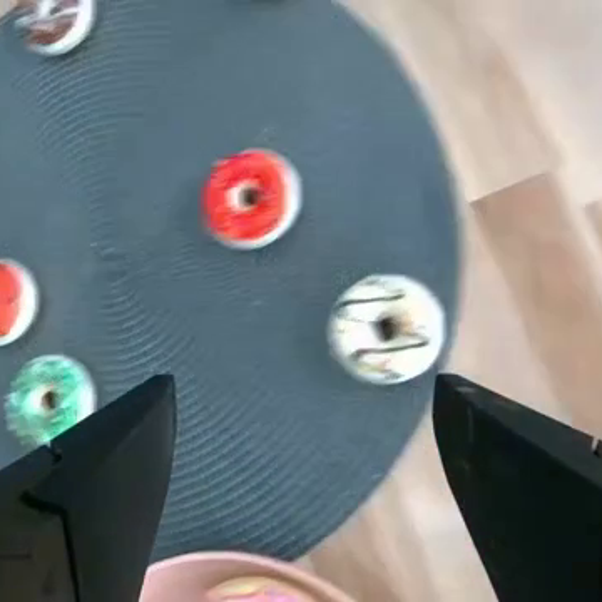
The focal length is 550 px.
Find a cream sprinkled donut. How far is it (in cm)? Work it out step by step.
Pixel: (387, 320)
Endpoints: (328, 329), (443, 329)
Size in pixels = 443 − 328 = 115 px
Real size ≈ 5.0 cm
Depth = focal length × real size / size in pixels = 550 × 5.0 / 115 = 23.9 cm
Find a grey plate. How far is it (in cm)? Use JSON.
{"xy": [62, 149], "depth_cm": 32.9}
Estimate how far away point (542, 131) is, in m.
0.251
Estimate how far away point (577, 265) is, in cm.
24.0
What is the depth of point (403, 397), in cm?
25.5
